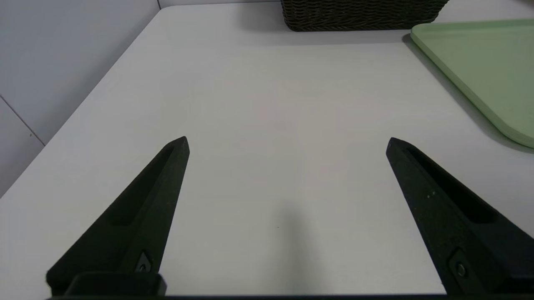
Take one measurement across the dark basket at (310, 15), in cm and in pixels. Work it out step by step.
Physical size ≈ 23.4 cm
Opposite edges: (283, 15), (437, 15)
Size in the image = 437 - 283 = 154 px
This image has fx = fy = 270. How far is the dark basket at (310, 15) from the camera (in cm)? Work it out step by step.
Distance = focal length * physical size / size in the image = 270 * 23.4 / 154 = 41.0 cm
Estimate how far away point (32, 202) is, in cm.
21.5
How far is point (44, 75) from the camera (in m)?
0.284
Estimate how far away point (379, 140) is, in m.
0.250
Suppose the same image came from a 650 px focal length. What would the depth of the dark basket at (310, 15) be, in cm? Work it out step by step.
Distance = focal length * physical size / size in the image = 650 * 23.4 / 154 = 98.8 cm
